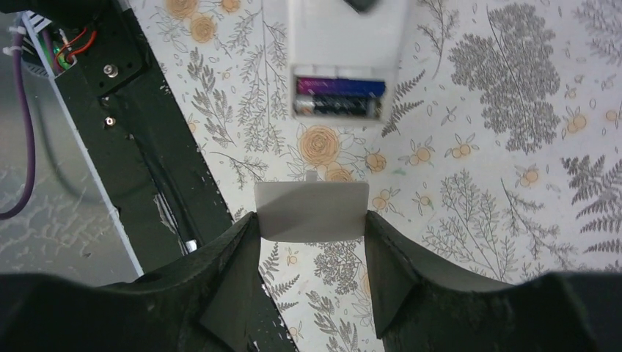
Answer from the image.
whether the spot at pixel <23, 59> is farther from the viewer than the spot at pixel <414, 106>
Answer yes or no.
Yes.
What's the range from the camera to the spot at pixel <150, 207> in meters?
0.34 m.
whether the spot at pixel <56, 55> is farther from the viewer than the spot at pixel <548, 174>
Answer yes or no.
Yes.
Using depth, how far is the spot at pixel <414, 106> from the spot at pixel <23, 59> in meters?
0.45 m.
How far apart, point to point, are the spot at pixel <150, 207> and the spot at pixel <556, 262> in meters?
0.40 m.
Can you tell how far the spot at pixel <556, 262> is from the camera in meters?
0.28 m.
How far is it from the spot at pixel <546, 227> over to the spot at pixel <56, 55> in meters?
0.54 m.
